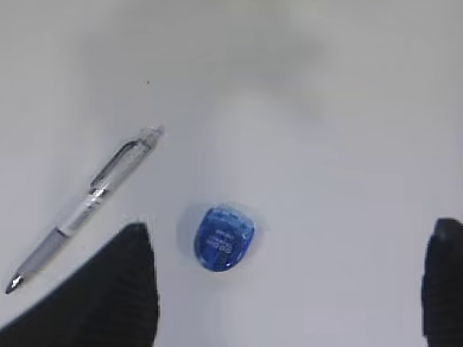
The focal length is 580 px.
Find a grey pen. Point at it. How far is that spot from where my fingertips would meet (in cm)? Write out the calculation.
Where the fingertips would meet: at (285, 237), depth ≈ 12.1 cm
Grey pen: at (138, 149), depth ≈ 42.0 cm
Ahead = object depth - fingertip depth = 42.0 - 12.1 = 29.9 cm
Right of the fingertips ≈ -10.9 cm
Down from the fingertips ≈ -0.1 cm
Total distance = sqrt(ahead^2 + right^2 + down^2) = sqrt(29.9^2 + (-10.9)^2 + (-0.1)^2) = 31.8 cm
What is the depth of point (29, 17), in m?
0.446
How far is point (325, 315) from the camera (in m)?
0.407
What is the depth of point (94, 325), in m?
0.086
